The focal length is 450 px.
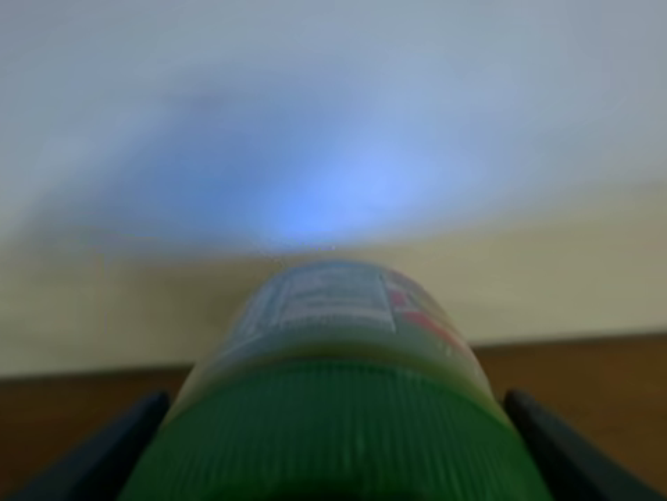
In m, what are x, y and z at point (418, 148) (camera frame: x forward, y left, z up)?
(0.156, -0.030, 0.035)

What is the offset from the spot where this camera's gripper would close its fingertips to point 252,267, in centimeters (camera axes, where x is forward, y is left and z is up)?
(12.4, 3.9, 2.6)

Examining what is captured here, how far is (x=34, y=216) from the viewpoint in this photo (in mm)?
194

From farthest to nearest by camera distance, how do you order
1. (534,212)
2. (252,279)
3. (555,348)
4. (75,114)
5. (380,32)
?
(555,348)
(252,279)
(534,212)
(75,114)
(380,32)

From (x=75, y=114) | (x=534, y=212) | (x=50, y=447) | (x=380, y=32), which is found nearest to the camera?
(x=380, y=32)

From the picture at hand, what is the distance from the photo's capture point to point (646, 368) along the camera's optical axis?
23.7 cm

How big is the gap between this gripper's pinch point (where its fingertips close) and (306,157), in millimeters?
95

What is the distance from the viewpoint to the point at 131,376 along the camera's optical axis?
31.8 cm

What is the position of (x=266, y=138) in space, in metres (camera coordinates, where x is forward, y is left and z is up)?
(0.154, 0.023, 0.038)

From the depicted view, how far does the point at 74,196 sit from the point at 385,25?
0.140 meters

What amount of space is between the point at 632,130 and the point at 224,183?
14.3 centimetres

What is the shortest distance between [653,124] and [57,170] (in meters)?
0.211

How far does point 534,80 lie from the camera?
13.4 cm

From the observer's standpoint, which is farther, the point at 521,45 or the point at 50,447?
the point at 50,447

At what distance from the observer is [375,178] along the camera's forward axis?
0.552 ft

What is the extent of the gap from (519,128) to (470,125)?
0.053 ft

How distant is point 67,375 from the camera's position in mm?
335

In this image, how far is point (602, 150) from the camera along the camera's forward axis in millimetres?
154

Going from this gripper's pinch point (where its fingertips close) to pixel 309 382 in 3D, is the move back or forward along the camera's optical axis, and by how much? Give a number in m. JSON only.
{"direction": "back", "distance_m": 0.029}

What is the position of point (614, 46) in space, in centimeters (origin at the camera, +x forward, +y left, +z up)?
(12.5, -7.8, 5.7)

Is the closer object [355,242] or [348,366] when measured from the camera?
[348,366]

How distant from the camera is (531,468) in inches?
2.60

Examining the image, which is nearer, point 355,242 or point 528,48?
point 528,48

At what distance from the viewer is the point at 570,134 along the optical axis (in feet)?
0.489

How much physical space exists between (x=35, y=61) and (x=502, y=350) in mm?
255

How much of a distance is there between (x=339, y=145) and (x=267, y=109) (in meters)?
0.028

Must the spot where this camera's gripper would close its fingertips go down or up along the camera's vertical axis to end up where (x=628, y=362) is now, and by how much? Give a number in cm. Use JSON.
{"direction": "down", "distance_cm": 2.6}
